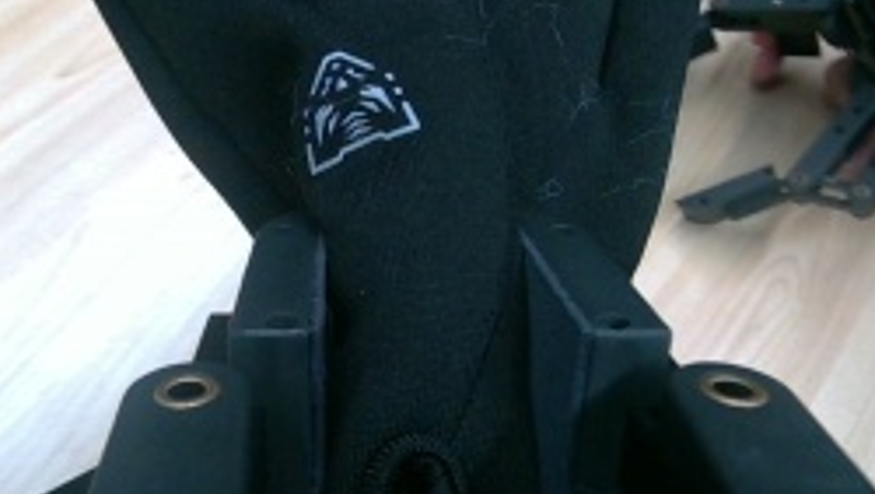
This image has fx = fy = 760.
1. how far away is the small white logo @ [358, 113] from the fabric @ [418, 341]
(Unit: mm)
approx. 32 mm
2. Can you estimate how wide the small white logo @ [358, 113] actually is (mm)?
approx. 15 mm
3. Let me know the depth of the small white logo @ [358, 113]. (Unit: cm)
approx. 10 cm
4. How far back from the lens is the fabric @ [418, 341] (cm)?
approx. 10 cm
